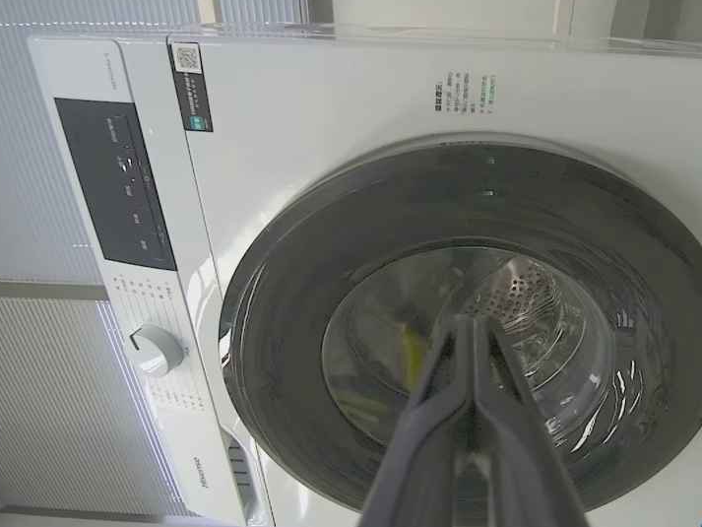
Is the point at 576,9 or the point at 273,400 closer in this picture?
the point at 273,400

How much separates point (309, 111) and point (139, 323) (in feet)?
0.948

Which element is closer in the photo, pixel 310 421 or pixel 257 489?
pixel 310 421

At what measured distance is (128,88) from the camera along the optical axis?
41.0 cm

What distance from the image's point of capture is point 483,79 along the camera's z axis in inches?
13.58

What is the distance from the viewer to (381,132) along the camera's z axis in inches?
15.09

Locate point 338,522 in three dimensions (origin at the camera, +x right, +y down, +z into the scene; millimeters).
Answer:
(-14, 321, 625)

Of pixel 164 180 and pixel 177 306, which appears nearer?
pixel 164 180

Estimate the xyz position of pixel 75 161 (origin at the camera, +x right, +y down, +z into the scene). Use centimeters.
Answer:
(-22.9, -8.8, 45.9)

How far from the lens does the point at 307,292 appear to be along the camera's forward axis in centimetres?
43.1

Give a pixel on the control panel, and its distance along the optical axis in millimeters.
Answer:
(113, 181), 457 millimeters

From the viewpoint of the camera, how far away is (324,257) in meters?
0.404

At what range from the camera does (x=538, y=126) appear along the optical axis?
1.153 feet

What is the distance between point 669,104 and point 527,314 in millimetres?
245

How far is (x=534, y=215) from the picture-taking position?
1.106 feet

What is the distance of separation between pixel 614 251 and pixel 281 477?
18.34 inches

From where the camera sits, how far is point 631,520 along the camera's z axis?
1.787 ft

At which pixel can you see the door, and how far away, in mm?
[280,289], 425 mm

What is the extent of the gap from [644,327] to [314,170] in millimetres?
306
